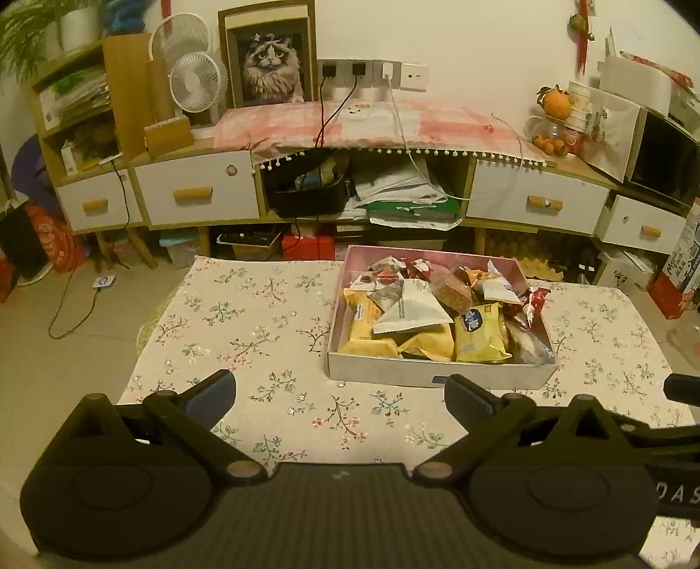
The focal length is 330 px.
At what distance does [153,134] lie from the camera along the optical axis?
67.2 cm

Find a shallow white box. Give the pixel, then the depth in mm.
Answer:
(394,371), 316 mm

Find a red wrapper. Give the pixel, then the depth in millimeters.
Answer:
(532, 307), 326 millimeters

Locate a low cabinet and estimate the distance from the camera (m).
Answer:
(197, 192), 0.781 m

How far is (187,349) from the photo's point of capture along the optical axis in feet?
1.188

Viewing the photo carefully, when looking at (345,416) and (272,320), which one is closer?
(345,416)

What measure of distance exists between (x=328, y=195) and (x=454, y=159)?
1.174 feet

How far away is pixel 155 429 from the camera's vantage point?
0.076 meters

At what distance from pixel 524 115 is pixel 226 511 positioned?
1.184m

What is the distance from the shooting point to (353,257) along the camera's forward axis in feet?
1.502

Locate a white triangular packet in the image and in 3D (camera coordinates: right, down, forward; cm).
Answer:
(414, 308), at (7.2, 0.9, 31.3)

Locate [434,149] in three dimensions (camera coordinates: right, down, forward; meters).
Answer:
(0.221, -0.352, 0.686)

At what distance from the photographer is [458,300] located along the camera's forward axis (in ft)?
1.075

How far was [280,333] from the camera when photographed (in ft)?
1.250

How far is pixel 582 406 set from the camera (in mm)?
72

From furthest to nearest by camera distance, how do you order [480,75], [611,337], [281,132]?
1. [480,75]
2. [281,132]
3. [611,337]

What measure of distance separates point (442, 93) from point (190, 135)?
747mm

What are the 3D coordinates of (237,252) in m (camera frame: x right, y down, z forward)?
(-0.314, -0.142, 0.963)

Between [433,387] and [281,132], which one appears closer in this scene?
[433,387]

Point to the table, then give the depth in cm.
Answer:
[263, 314], 40.7 cm

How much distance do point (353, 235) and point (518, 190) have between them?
1.531 feet

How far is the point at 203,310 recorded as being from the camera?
41.3cm
